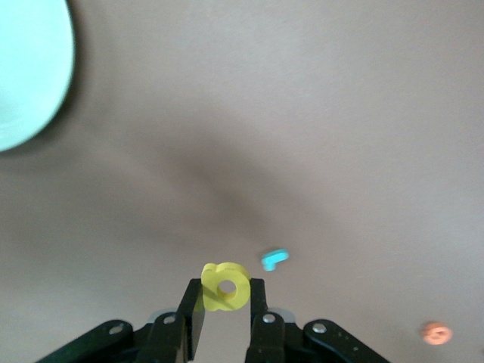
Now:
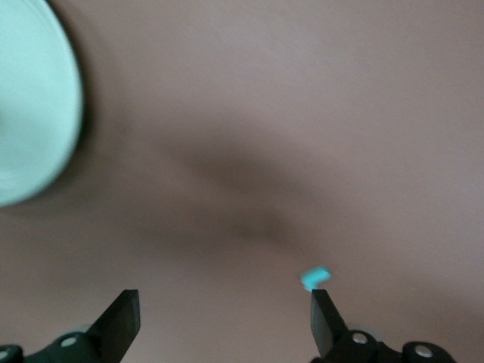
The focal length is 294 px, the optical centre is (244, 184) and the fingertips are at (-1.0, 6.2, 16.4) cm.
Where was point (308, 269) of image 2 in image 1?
[270, 251]
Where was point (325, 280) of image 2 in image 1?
[283, 260]
